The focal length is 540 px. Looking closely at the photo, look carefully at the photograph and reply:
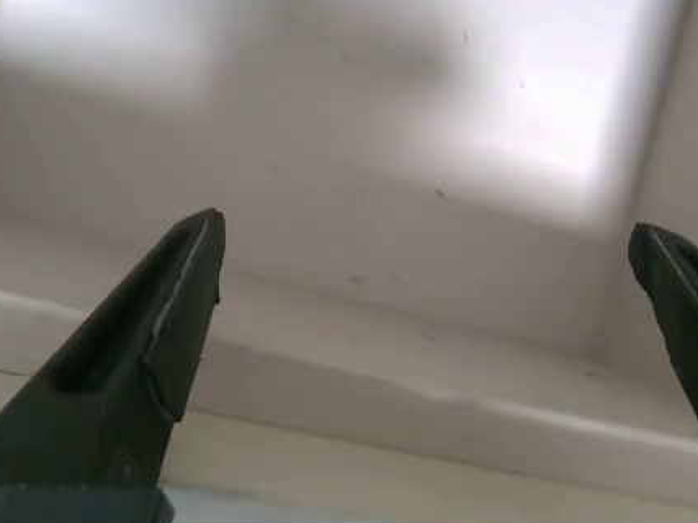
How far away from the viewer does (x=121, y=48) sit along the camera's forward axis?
256 millimetres

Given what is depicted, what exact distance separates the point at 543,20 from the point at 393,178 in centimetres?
10.5

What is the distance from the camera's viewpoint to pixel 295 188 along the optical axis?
0.261m

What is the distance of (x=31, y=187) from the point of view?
259 millimetres

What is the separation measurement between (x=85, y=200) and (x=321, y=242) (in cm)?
11.2

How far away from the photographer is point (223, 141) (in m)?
0.262

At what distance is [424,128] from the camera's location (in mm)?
258

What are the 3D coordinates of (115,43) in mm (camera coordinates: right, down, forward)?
(-108, -102, 255)

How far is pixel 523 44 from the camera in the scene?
24.7cm

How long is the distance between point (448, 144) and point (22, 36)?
20.2cm

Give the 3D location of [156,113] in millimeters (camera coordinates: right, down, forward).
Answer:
(-91, -70, 260)

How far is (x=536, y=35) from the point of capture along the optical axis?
24.8cm

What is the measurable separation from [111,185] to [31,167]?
0.117ft

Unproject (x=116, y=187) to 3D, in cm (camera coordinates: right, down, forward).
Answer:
(-10.9, -3.5, 26.2)

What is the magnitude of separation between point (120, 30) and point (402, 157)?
14.4 centimetres

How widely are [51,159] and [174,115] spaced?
5.9cm

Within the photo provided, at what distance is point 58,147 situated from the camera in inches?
10.18

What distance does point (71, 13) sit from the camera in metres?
0.254
